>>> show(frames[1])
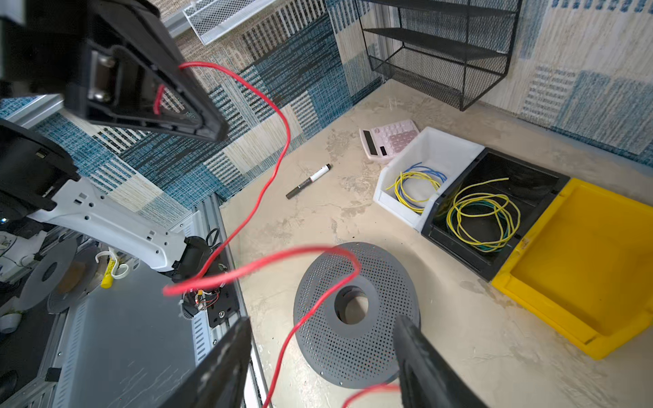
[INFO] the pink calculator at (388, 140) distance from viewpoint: 23.3 in.
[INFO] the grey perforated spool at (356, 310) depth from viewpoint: 16.4 in.
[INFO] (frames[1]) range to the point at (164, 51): 5.5 in.
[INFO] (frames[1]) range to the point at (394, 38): 23.4 in.
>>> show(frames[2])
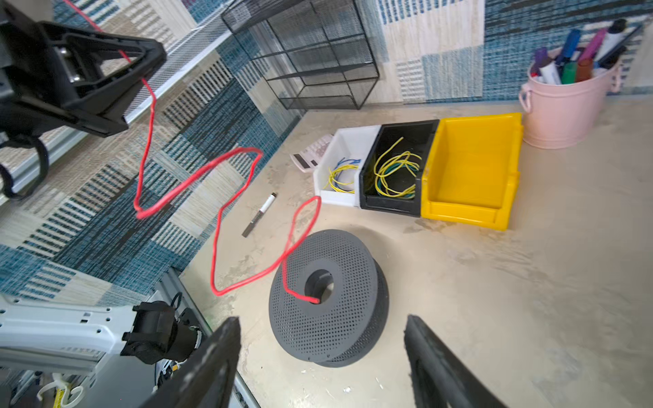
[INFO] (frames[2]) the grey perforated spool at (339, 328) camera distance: 12.8 in.
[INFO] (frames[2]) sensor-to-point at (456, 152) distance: 18.1 in.
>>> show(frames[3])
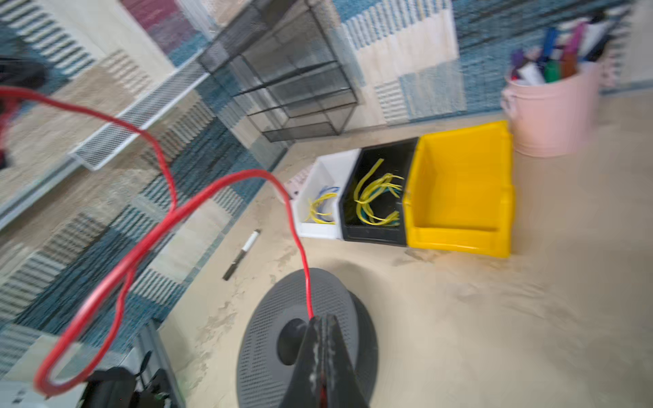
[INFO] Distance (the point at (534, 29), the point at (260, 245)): 26.5 in.
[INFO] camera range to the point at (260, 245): 24.1 in.
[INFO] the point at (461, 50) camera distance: 17.3 in.
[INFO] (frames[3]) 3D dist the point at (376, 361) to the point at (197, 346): 16.6 in.
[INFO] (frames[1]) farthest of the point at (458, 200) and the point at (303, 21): The point at (303, 21).
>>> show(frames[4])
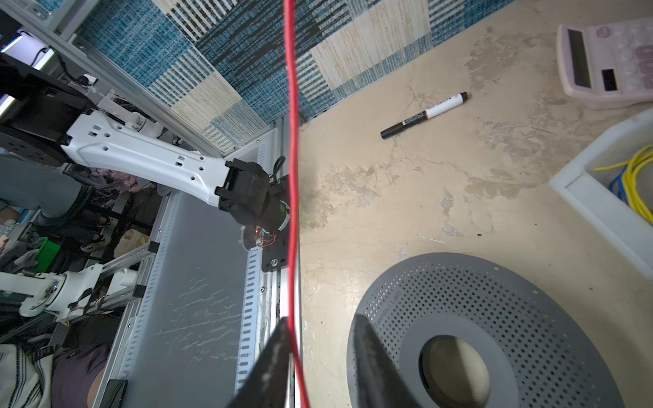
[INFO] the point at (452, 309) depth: 8.5 in.
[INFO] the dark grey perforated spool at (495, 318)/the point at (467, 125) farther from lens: The point at (467, 125).
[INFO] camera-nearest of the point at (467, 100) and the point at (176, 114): The point at (467, 100).
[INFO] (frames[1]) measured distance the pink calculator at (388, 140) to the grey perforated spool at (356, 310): 15.4 in.
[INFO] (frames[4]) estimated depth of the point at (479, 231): 11.5 in.
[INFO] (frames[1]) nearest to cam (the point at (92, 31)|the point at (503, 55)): The point at (92, 31).
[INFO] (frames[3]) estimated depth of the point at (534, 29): 14.5 in.
